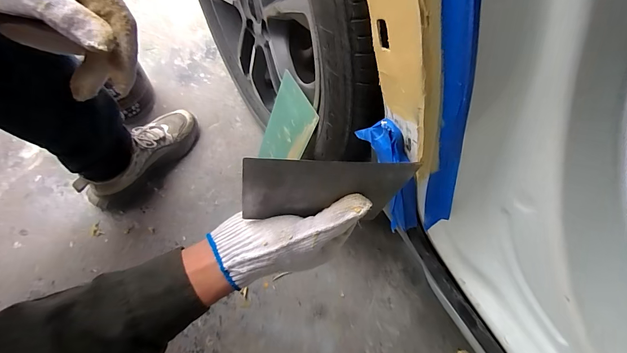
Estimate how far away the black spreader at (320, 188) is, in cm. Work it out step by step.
Endpoints: (242, 169), (414, 174)
Physical span ~ 14.6 cm
Span in pixels = sqrt((414 - 242)**2 + (174 - 169)**2) = 172 px
Focal length ~ 330 px
Depth = focal length * physical span / span in pixels = 330 * 14.6 / 172 = 28.0 cm
